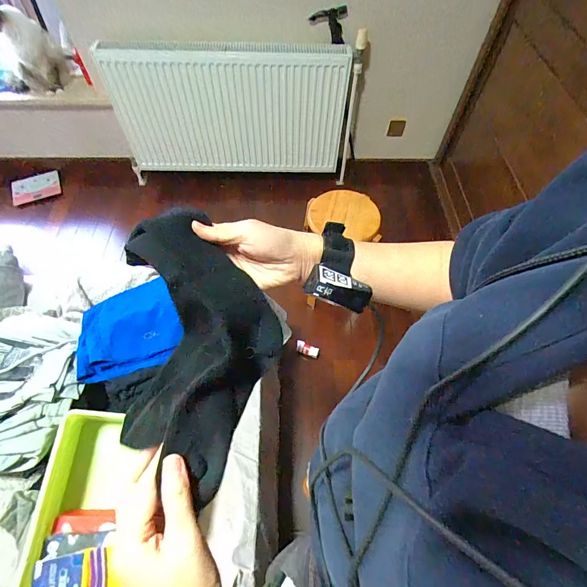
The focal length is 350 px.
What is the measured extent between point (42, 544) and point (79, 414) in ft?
0.640

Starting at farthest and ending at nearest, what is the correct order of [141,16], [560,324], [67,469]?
1. [141,16]
2. [67,469]
3. [560,324]

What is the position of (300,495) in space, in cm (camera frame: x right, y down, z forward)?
(2.4, 71.5, 122.8)

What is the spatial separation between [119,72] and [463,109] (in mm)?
1557

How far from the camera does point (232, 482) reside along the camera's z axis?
76.4cm

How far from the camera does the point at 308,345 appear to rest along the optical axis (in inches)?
56.32

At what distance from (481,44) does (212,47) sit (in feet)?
3.851

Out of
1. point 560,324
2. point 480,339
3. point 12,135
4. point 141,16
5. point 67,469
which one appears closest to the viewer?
point 560,324

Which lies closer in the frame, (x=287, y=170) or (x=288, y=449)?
(x=288, y=449)

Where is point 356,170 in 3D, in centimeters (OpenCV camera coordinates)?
(34.5, -67.9, 190.6)

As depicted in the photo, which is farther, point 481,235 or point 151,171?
point 151,171

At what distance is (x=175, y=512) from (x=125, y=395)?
55.5 cm

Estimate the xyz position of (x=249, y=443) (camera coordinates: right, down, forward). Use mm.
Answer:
(-104, 352, 814)

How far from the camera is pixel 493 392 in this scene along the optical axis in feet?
0.636

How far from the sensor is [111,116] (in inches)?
57.69

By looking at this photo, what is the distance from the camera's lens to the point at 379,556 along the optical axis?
20.7 cm

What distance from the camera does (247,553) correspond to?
0.710 metres

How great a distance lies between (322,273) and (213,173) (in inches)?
62.25

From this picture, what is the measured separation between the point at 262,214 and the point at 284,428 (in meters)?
1.255

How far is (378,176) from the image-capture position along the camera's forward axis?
6.252ft

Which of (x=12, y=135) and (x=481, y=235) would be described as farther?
(x=12, y=135)

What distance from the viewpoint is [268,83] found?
4.536ft

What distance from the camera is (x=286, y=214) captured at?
81.62 inches
